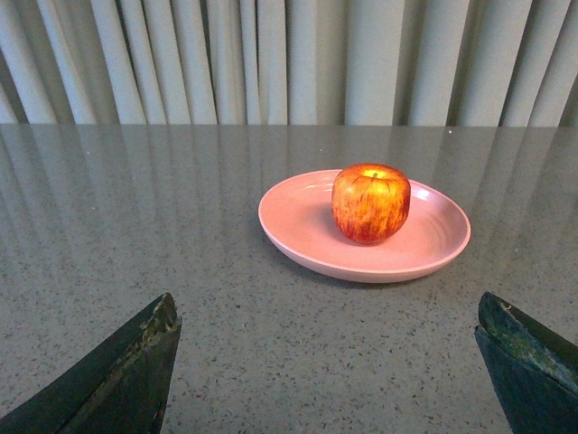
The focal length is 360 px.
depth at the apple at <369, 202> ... 29 centimetres.
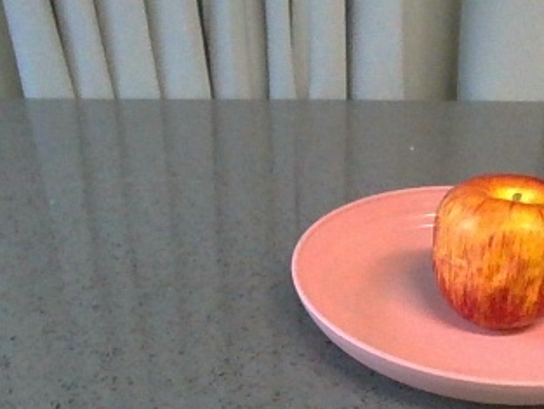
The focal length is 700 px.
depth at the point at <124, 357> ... 32 centimetres.
